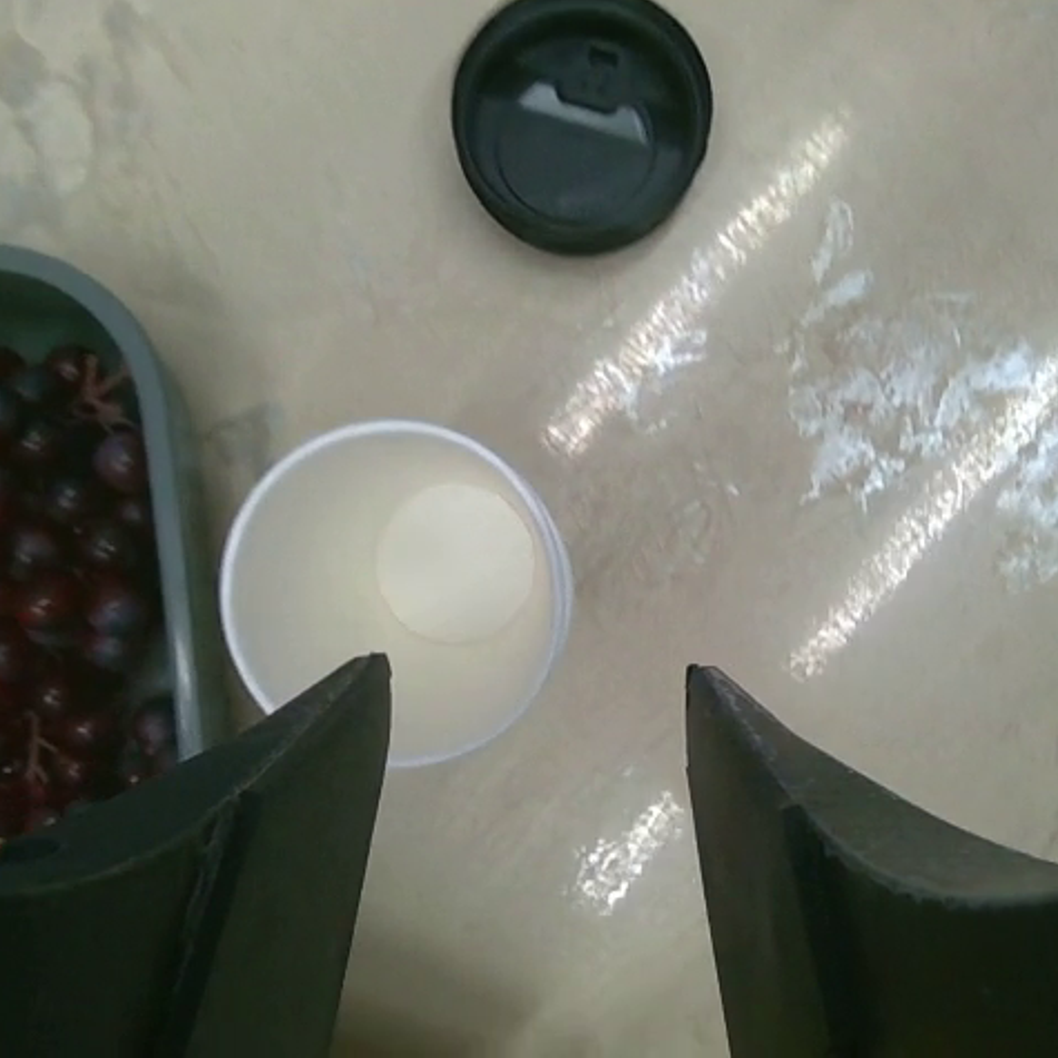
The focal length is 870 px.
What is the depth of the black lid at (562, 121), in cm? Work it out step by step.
Physical span: about 9.2 cm
Edge pixels: (453, 121), (709, 121)
Apparent span = 709 - 453 = 256 px
Depth = focal length * physical span / apparent span = 870 * 9.2 / 256 = 31.3 cm
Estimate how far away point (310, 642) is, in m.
0.24
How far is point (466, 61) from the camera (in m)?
0.30
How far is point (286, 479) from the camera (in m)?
0.22
